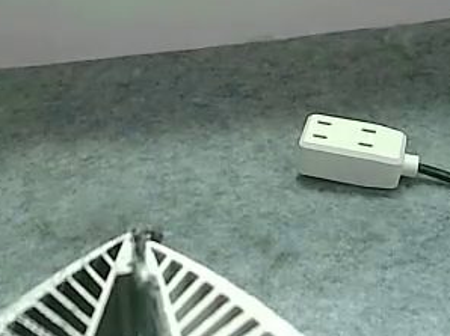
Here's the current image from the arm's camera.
Physically, the white plug at (342, 149) is about 5.7 cm in length.
The white plug at (342, 149) is roughly 3.2 cm across.
